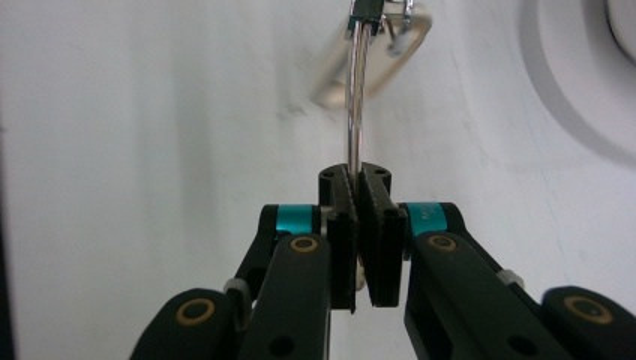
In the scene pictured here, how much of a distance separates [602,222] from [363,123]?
0.153 meters

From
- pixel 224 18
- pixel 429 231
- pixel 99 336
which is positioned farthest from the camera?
pixel 224 18

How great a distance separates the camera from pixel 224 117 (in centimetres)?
18.5

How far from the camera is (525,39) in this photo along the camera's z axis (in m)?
0.199

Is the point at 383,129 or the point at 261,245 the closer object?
the point at 261,245

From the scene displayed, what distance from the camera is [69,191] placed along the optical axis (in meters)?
0.176

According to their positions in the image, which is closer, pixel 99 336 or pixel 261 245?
pixel 261 245

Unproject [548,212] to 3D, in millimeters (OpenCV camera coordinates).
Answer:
(135, 19, 190)

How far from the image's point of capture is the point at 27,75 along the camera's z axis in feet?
0.595

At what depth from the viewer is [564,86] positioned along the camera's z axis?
18.5cm

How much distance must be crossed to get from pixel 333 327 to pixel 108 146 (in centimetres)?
15.9

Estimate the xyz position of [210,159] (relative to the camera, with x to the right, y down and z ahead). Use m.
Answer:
(-0.060, -0.011, 0.182)

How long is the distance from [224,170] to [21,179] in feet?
0.356

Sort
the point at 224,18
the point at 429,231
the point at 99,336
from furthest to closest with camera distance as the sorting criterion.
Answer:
the point at 224,18 > the point at 99,336 > the point at 429,231

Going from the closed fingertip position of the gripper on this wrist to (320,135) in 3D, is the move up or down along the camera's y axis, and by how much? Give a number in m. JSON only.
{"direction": "up", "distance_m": 0.032}

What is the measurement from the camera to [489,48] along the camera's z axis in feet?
0.655

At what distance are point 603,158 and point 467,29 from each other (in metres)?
0.113

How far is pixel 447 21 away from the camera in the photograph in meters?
0.200

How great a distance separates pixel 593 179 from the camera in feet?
0.636

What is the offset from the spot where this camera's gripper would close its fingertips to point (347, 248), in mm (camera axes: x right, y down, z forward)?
(-2, 9, -36)

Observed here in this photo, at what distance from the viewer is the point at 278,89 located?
189 millimetres

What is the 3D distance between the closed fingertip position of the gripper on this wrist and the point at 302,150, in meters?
0.079

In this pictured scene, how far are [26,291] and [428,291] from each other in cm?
20.7

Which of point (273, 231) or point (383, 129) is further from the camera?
point (383, 129)

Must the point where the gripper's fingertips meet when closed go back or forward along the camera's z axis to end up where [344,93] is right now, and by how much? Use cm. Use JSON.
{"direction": "forward", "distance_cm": 7.4}

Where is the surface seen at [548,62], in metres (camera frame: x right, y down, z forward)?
(0.133, -0.068, 0.187)

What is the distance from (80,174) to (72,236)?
3.3cm
